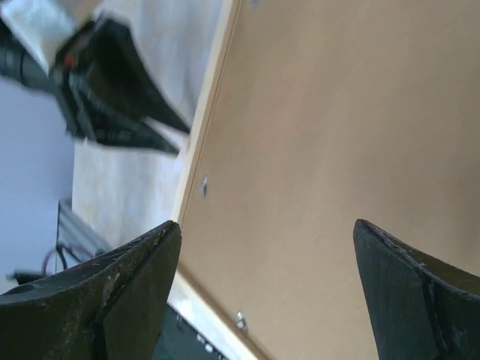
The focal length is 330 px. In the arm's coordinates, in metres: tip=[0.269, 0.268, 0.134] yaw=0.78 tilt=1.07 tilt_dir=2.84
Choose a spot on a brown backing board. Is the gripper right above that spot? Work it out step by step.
Brown backing board: at (402, 109)
Going straight down, the gripper lands at: (372, 212)
Gap right in the image ≈ 0.024 m
Gap up in the image ≈ 0.072 m
Image right, in the arm's axes = (cos(yaw), sin(yaw)) = (cos(0.78), sin(0.78)) = (0.711, 0.703)
Image up, in the arm's axes = (-sin(yaw), cos(yaw)) = (-0.703, 0.711)
Move = gap right * image right + gap up * image up = 0.024 * (0.711, 0.703) + 0.072 * (-0.703, 0.711) = (-0.034, 0.068) m
Goal = tip + move = (0.269, 0.268) + (-0.034, 0.068) = (0.235, 0.336) m
Length of the move = sqrt((-0.034)^2 + 0.068^2) = 0.076 m
Lined up (within 0.02 m)? 0.076 >= 0.02, so no
